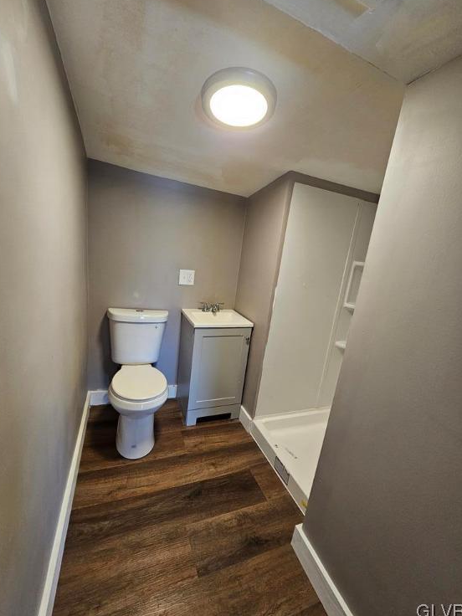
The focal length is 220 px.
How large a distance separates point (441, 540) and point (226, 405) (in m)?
1.47

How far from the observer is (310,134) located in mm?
1079

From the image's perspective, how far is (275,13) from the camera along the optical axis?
607 mm

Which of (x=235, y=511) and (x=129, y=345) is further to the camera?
(x=129, y=345)

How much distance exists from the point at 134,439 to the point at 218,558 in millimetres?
780

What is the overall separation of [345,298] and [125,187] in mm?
1931

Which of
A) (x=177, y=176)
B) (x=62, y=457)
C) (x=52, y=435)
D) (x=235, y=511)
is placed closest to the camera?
(x=52, y=435)

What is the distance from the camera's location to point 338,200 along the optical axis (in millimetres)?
1620

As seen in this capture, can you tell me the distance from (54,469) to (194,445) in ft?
3.13

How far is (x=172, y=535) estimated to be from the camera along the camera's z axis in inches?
43.3

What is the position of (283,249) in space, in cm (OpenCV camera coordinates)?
(36, -41, 157)

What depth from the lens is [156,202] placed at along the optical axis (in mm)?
1769

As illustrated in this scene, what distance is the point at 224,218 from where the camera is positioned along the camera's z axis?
1.98 meters

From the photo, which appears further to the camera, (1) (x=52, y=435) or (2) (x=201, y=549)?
(2) (x=201, y=549)

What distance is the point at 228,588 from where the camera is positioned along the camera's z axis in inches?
37.1

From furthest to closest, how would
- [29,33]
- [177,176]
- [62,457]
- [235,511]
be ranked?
1. [177,176]
2. [235,511]
3. [62,457]
4. [29,33]

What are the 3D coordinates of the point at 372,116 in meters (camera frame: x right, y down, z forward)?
(0.58, -0.79, 0.93)

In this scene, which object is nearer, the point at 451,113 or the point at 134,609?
the point at 451,113

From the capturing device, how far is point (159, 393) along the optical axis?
1413mm

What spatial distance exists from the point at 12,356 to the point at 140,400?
37.0 inches

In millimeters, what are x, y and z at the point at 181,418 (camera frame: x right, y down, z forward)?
(-429, 949, 1900)

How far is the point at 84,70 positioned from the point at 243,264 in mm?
1467

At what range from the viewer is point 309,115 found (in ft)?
3.14
